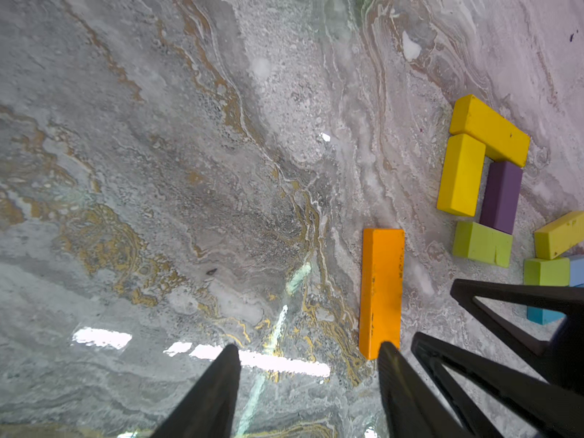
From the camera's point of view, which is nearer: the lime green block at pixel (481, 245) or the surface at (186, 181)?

The surface at (186, 181)

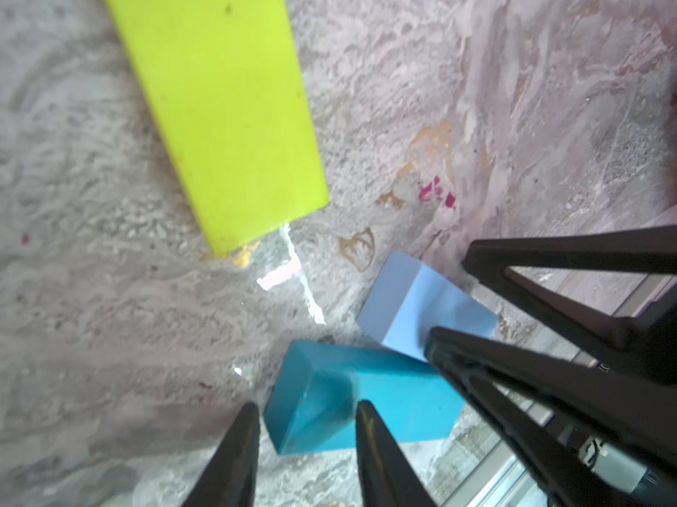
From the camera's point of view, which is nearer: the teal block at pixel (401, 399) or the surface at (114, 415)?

The surface at (114, 415)

